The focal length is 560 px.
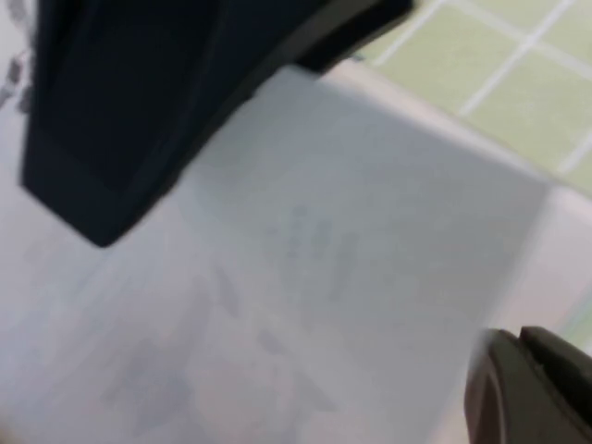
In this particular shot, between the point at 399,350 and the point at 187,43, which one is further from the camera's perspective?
the point at 399,350

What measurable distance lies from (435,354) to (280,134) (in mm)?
124

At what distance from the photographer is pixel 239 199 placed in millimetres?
260

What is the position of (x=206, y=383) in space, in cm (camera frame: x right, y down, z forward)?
(-3.5, 6.3, 23.0)

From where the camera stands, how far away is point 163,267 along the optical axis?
0.26 metres

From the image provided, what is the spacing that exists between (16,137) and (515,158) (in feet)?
0.82

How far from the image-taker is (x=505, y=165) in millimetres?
242

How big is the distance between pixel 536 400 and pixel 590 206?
172 millimetres

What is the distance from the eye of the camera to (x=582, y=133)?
24.1cm

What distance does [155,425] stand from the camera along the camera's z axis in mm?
227

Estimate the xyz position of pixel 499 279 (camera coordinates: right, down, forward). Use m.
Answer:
(0.081, 0.020, 0.219)

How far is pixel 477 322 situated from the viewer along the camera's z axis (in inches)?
8.39

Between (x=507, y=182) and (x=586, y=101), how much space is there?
0.05 meters

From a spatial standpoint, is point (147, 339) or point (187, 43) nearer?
point (187, 43)

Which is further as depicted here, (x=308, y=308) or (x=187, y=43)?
(x=308, y=308)

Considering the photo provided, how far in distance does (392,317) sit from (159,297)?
10.4 cm

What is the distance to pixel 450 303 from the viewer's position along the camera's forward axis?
21.6cm

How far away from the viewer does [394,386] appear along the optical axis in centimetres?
21.1

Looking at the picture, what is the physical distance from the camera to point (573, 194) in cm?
23.2

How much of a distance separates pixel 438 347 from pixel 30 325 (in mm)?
182

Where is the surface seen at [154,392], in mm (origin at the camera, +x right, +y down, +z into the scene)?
(-57, 68, 234)
